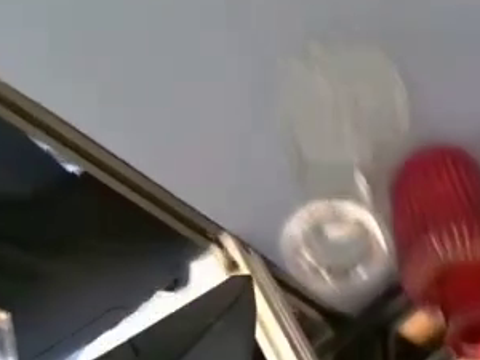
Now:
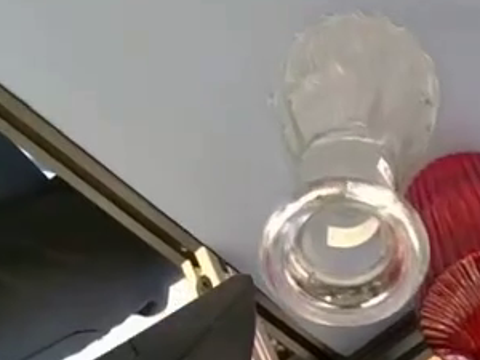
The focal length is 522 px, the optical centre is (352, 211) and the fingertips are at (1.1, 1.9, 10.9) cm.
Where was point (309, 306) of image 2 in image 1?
[318, 281]
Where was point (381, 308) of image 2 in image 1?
[372, 279]
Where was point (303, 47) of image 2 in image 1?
[297, 75]
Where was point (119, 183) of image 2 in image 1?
[151, 182]
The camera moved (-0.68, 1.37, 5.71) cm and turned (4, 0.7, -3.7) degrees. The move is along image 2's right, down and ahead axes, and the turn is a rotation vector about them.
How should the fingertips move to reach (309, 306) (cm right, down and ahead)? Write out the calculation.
In image 1: (318, 281)
Lens distortion: small, but the parallax is too slight for a reliable depth
Depth: about 12.6 cm
Right of the camera = (x - centre x) * depth / focal length = (309 - 352) * 12.6 / 522 = -1.0 cm
Down from the camera = (y - centre y) * depth / focal length = (306 - 211) * 12.6 / 522 = 2.3 cm
From the fingertips = (right, down, depth) - fingertips = (-1.0, 2.3, 12.6) - (1.1, 1.9, 10.9) = (-2.1, 0.4, 1.7) cm
If I closed now, would that point be between the fingertips? maybe
